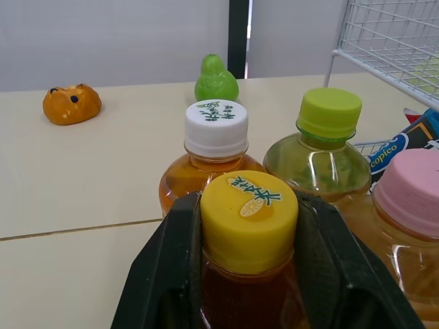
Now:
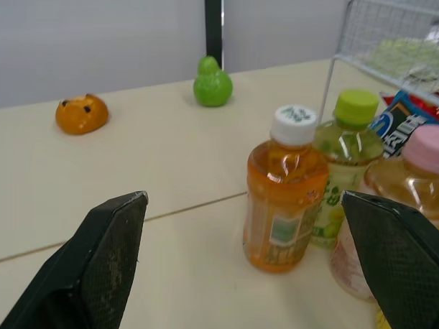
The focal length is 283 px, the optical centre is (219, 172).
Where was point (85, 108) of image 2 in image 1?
[73, 97]
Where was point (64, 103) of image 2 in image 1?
[51, 90]
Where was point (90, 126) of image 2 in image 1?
[75, 117]
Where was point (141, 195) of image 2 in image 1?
on the gripper
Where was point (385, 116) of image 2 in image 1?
[400, 138]
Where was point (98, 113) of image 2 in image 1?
[87, 104]
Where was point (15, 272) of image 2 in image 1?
out of view
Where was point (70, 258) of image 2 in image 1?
on the gripper
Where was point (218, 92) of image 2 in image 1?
[219, 94]
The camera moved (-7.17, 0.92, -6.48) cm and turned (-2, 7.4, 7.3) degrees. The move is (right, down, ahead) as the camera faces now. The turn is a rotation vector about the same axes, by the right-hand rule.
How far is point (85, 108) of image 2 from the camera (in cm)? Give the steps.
Match in image 1: (73, 97)
Lens distortion: small
Without the rotation = (73, 97) rotated by (2, -7.4, -7.3) degrees = (11, 103)
Shift in x = 11 − 85 = -74 px
Pixels from centre = 11 − 219 = -208 px
Depth = (focal length × move right − pixels from centre × move ahead) / shift = (283 × (-7.17) − (-208) × (-6.48)) / (-74) = (-2029.11 − 1347.84) / (-74) = -3376.95 / (-74) = 45.6 cm
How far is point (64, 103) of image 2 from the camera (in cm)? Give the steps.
Match in image 1: (51, 90)
Lens distortion: small
Without the rotation = (51, 90) rotated by (2, -7.4, -7.3) degrees = (-16, 98)
Shift in x = -16 − 64 = -80 px
Pixels from centre = -16 − 219 = -235 px
Depth = (focal length × move right − pixels from centre × move ahead) / shift = (283 × (-7.17) − (-235) × (-6.48)) / (-80) = (-2029.11 − 1522.8) / (-80) = -3551.91 / (-80) = 44.4 cm
